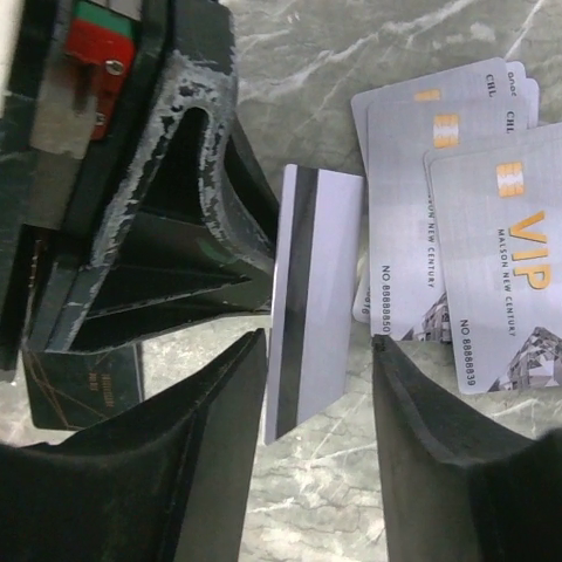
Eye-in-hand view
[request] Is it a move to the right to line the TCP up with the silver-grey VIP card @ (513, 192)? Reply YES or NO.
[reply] YES
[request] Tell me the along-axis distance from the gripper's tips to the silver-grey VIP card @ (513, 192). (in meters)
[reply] 0.054
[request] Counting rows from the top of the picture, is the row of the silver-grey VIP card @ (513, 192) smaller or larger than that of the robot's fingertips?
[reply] smaller
